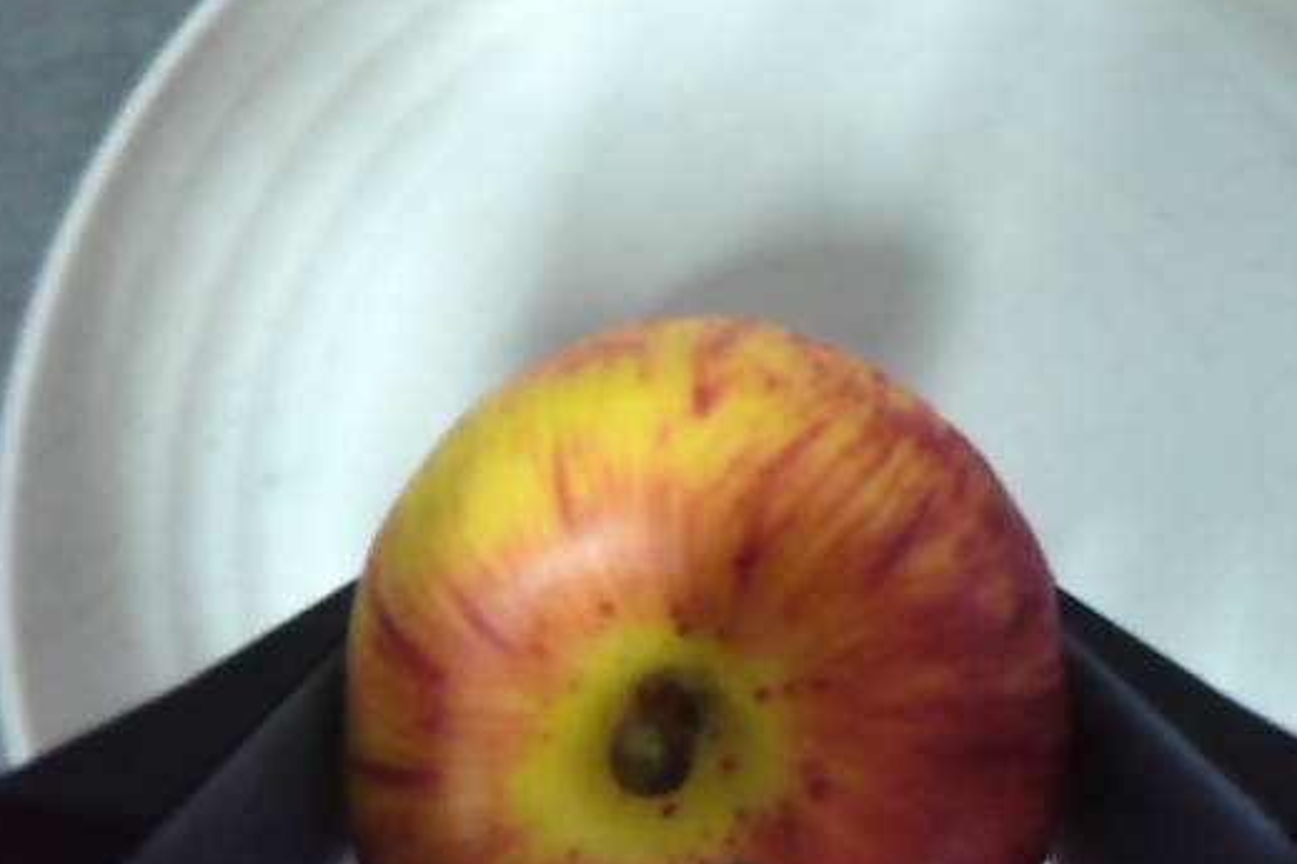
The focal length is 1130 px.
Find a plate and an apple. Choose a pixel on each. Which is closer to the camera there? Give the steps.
Plate: at (1067, 91), depth: about 15.9 cm
Apple: at (707, 612), depth: about 8.7 cm
Depths: 8.7 < 15.9
Closer to the camera: apple
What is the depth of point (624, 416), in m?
0.09
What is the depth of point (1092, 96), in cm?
15.9
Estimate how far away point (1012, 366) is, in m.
0.16
